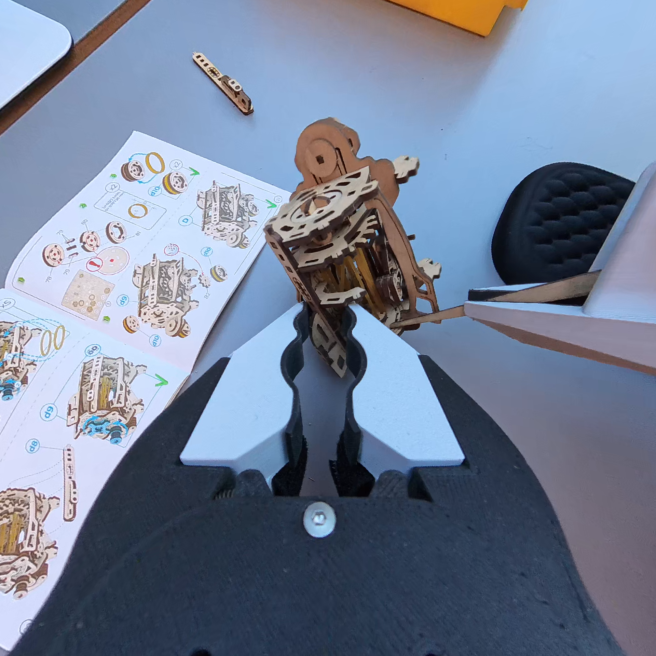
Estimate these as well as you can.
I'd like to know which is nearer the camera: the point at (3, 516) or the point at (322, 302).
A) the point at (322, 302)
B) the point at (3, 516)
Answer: A
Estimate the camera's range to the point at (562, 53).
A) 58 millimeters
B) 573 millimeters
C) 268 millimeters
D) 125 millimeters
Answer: C
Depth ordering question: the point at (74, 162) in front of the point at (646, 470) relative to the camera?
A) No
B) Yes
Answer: A
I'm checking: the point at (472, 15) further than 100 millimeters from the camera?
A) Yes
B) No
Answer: A
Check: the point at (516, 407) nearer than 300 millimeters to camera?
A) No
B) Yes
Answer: B
